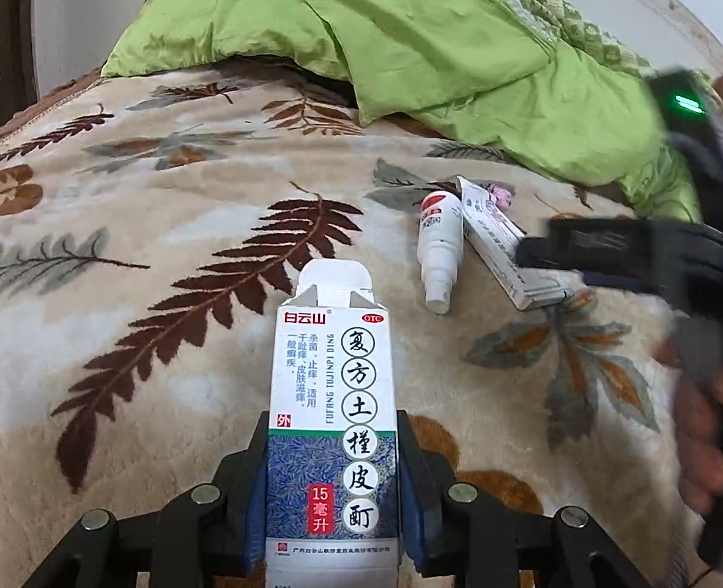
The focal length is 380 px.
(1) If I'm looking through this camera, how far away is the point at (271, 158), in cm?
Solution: 29.6 centimetres.
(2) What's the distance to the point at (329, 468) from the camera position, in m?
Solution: 0.087 metres.
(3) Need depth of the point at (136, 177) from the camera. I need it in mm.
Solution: 240 millimetres.
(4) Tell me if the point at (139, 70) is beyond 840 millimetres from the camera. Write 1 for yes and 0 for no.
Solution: 0
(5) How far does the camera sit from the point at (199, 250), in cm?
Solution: 19.8 centimetres.
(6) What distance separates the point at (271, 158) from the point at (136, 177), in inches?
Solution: 4.4 inches.
